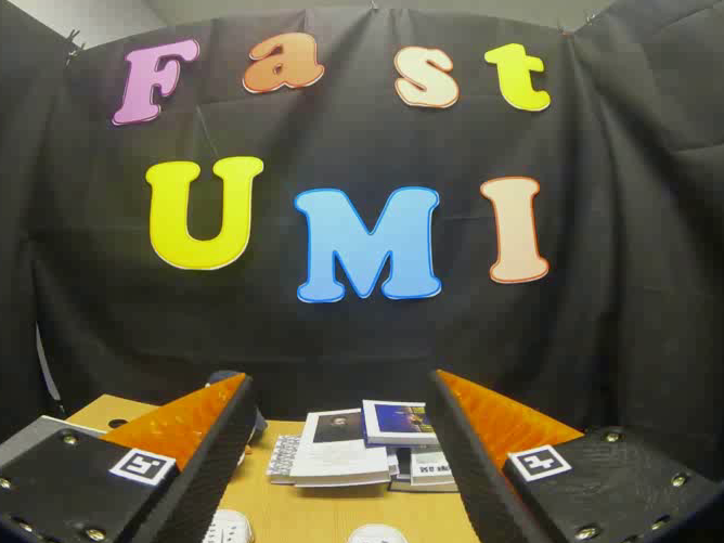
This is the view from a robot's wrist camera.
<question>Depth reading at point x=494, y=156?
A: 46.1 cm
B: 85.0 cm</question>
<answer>B</answer>
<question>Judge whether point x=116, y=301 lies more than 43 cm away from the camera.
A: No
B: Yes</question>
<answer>B</answer>
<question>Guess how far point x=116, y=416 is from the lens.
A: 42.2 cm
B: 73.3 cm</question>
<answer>B</answer>
